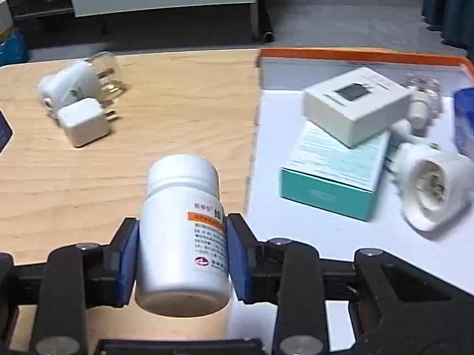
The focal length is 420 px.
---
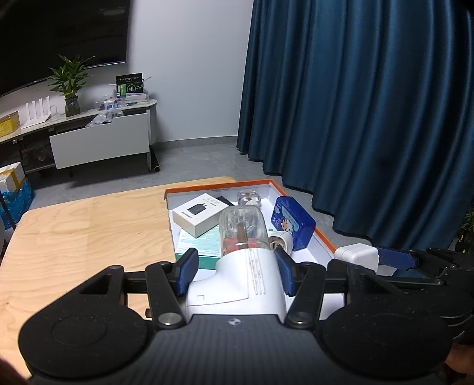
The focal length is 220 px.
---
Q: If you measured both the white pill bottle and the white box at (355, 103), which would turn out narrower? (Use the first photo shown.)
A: The white pill bottle
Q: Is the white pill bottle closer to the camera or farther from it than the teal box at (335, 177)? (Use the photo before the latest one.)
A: Closer
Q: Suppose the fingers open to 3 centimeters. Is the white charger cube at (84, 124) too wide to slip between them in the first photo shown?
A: Yes
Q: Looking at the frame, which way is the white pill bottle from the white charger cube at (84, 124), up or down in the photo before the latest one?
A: Down
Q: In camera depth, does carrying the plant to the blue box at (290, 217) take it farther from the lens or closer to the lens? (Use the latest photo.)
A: Closer
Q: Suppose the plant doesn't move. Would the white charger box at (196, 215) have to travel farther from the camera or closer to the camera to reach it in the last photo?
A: Farther
